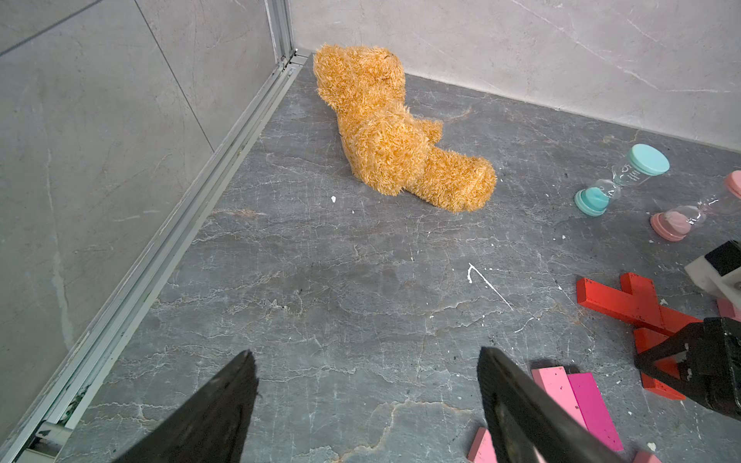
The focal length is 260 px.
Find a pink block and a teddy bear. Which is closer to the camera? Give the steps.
Pink block: pixel (595, 413), depth ~ 24.9 cm
Teddy bear: pixel (395, 156), depth ~ 21.8 cm
Depths: 21.8 < 24.9
Closer to the camera: teddy bear
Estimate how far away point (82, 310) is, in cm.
29.0
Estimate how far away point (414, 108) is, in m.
0.468
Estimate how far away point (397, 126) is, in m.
0.216
